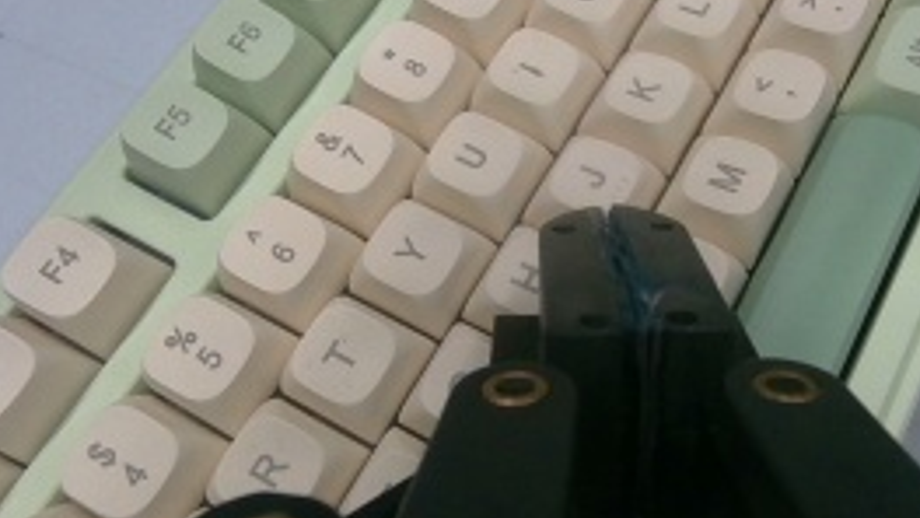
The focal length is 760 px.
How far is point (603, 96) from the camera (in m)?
0.126
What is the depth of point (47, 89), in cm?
18.2
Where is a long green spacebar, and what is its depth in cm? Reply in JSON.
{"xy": [816, 281], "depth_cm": 11.2}
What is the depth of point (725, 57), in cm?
12.9
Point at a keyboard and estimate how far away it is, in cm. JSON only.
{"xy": [753, 68], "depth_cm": 12.5}
